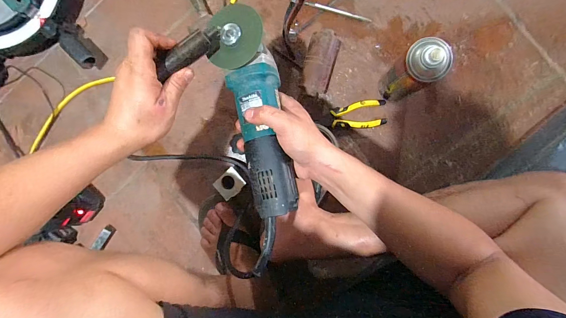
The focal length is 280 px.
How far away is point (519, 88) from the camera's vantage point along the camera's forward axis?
568 millimetres

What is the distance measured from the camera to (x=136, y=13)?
663 mm

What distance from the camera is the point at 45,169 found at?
0.273 metres

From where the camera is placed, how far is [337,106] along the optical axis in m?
0.612

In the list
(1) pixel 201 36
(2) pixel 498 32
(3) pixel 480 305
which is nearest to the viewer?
(3) pixel 480 305

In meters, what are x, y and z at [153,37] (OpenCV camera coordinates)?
(-0.153, -0.143, 0.329)

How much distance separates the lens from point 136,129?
33.5cm

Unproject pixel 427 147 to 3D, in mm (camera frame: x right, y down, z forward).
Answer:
(311, -24, 600)

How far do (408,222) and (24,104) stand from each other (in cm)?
90.1

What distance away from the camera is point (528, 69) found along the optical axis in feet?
1.833

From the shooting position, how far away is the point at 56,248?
27.2 centimetres

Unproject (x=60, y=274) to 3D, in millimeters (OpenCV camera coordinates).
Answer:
(-194, 101, 244)

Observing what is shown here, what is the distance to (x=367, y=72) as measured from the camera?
1.962ft

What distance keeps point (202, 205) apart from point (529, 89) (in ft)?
2.388

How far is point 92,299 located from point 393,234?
0.334 metres

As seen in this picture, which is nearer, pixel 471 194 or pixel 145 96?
pixel 145 96

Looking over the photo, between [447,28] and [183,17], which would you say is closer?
[447,28]

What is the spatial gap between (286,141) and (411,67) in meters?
0.221

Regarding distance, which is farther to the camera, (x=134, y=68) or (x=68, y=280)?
(x=134, y=68)

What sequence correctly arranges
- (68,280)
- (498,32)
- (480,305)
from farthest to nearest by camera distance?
(498,32) > (480,305) > (68,280)

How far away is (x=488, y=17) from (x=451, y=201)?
1.295ft

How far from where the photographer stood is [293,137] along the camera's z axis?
357mm

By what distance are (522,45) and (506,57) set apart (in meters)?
0.038
